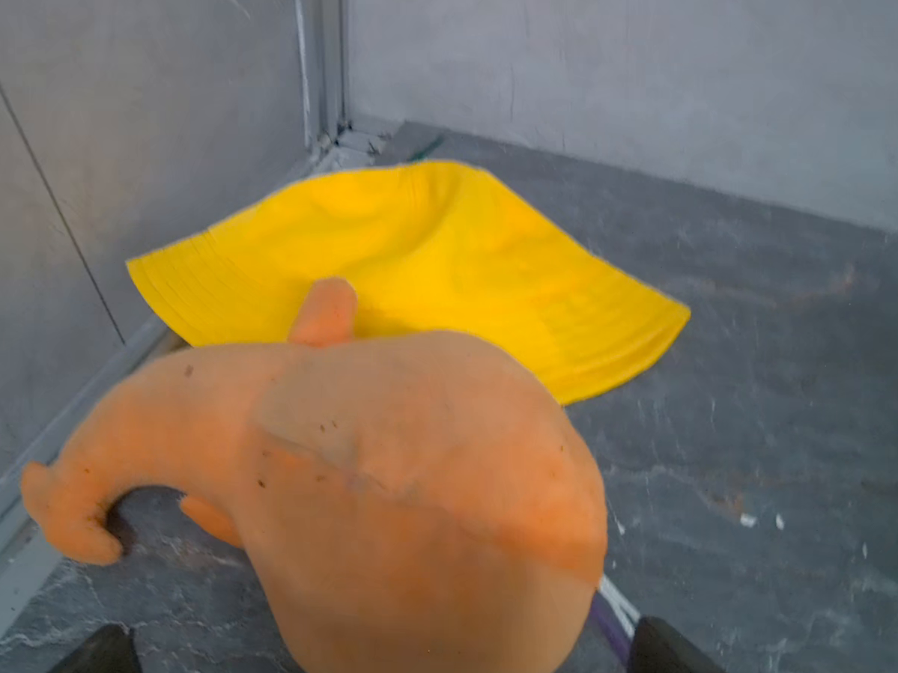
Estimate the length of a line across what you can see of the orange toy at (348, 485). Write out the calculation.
Real span ≈ 17.8 cm
Edge pixels: (133, 375), (588, 609)
Span in pixels = √((588 - 133)² + (609 - 375)²) = 512 px
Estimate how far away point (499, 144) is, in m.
0.42
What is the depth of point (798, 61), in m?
0.33
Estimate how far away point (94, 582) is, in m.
0.20
